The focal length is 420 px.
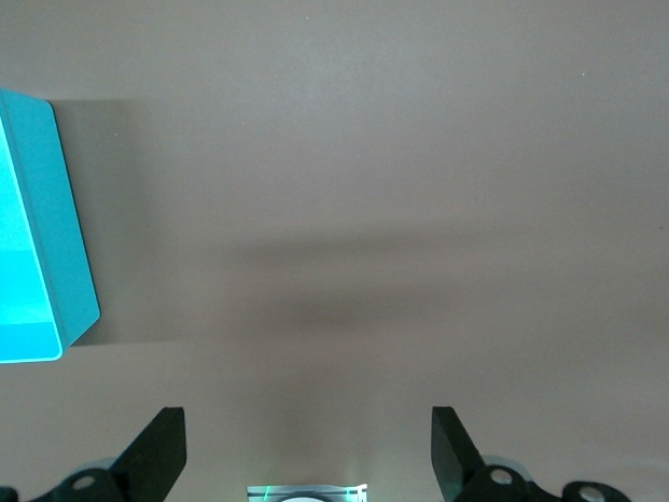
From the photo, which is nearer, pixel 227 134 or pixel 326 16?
pixel 326 16

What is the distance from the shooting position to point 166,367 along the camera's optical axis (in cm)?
62.4

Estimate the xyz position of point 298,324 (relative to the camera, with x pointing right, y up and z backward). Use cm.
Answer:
(-5.1, -10.6, -60.1)

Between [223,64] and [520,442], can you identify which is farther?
[520,442]

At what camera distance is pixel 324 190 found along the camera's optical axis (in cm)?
54.9

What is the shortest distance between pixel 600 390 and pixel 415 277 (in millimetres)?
341

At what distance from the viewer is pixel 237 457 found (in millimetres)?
665

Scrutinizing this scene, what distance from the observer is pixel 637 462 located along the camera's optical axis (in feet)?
2.15

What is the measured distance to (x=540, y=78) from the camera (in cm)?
50.8

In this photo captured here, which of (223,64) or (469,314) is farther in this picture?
(469,314)

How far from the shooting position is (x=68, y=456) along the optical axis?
66.9 cm

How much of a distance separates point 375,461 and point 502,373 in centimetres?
24.6

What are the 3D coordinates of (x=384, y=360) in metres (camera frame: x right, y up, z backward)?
(0.073, -0.161, -0.614)

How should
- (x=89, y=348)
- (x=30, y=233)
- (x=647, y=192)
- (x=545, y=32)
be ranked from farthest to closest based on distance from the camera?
(x=89, y=348) → (x=647, y=192) → (x=545, y=32) → (x=30, y=233)

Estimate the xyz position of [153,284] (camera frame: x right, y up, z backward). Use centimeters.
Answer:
(-25.6, -4.8, -58.9)

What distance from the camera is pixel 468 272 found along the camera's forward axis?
0.58m

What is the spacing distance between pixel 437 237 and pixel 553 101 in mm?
219

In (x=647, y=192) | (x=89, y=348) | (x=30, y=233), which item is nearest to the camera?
(x=30, y=233)

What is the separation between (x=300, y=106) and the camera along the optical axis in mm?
522

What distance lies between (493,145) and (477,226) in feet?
0.35

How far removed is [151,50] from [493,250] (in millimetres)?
507

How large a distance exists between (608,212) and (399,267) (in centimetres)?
28.6

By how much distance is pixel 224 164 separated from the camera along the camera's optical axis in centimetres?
54.2
